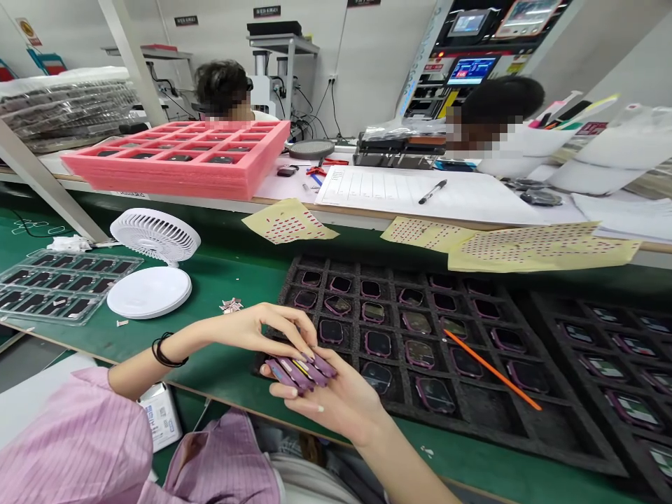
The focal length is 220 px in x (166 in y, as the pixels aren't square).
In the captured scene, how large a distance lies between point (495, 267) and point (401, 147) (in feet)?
1.141

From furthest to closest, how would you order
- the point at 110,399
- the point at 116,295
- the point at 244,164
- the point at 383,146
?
the point at 383,146 > the point at 116,295 > the point at 244,164 > the point at 110,399

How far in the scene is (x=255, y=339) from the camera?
22.5 cm

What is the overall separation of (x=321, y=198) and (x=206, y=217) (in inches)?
30.36

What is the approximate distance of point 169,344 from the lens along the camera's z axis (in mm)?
211

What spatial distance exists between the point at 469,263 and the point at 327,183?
1.003 feet

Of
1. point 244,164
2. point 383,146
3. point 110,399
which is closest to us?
point 110,399

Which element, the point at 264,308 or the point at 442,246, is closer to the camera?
the point at 264,308

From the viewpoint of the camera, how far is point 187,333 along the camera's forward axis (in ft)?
0.716

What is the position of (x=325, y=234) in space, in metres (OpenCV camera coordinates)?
(-0.023, -0.044, 0.445)

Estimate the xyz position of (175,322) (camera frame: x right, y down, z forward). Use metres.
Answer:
(-0.303, 0.183, 0.363)

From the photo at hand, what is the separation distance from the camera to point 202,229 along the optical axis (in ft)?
3.106

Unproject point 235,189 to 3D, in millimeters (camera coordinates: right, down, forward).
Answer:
(-153, -129, 319)

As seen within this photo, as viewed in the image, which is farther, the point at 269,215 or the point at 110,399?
the point at 269,215

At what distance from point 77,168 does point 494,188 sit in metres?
0.705

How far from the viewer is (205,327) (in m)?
0.222

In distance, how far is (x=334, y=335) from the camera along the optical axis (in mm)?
396

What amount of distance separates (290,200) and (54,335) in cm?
55.3

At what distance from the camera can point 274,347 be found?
226 millimetres

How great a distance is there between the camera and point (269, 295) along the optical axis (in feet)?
1.601

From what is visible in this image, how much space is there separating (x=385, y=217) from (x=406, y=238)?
2.65 inches

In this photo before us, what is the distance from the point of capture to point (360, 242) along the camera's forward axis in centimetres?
60.4
